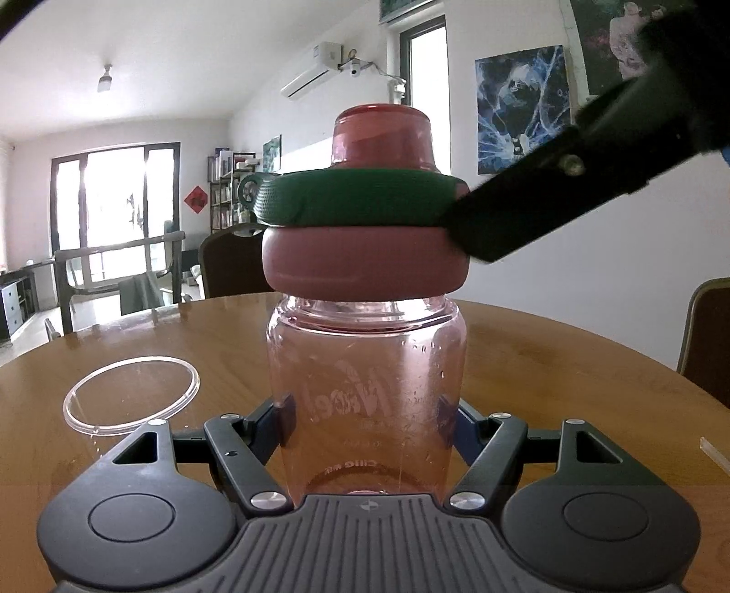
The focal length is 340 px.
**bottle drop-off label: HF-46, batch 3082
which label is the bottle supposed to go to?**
The bottle should go to HF-46.

**Which has the lower depth value, point (378, 227) or point (226, 74)?**
Point (378, 227).

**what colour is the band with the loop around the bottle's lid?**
Green

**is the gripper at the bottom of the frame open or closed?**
Open, jaws either side of the bottle

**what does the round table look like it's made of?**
Wood

